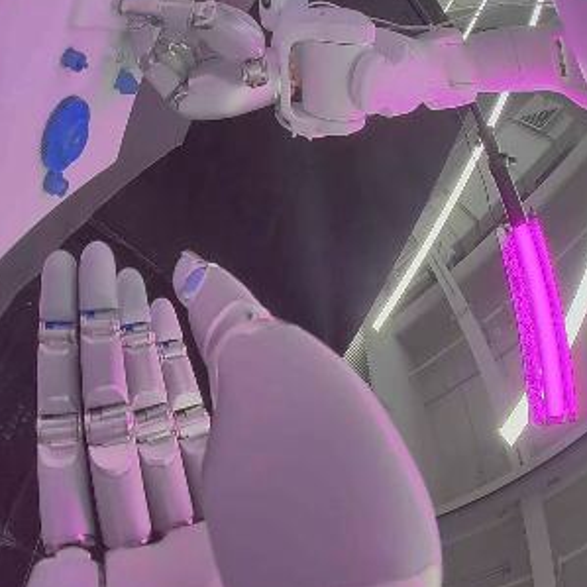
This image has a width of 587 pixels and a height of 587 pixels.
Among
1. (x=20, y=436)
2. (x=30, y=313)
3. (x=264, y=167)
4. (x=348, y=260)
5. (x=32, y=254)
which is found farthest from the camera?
(x=348, y=260)

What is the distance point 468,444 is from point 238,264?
250.9cm

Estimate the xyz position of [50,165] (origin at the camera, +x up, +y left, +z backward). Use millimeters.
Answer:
(107, 209, -166)

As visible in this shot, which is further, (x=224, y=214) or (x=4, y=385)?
(x=224, y=214)

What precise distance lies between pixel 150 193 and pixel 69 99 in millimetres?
876

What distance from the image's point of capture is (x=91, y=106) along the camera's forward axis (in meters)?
0.204

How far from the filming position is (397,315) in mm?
3117

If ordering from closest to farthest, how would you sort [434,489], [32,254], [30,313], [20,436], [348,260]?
[32,254]
[20,436]
[30,313]
[348,260]
[434,489]

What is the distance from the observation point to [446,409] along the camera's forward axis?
2.418 metres

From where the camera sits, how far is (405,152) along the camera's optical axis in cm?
123.9

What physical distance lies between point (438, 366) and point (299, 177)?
231.3 cm

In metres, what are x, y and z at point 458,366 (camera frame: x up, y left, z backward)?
(-0.518, -1.740, -2.479)

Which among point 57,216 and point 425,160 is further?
point 425,160

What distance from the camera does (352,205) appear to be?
125.0 centimetres

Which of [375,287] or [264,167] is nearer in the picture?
[264,167]

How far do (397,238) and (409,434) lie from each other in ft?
4.970

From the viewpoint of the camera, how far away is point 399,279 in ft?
8.053

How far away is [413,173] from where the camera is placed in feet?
4.218

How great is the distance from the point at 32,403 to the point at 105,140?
2.041 feet

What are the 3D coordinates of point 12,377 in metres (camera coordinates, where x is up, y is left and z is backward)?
(-0.141, 0.740, -0.422)

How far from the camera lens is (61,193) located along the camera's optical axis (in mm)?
191

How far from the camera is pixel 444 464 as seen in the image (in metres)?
2.198

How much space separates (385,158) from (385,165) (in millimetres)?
30
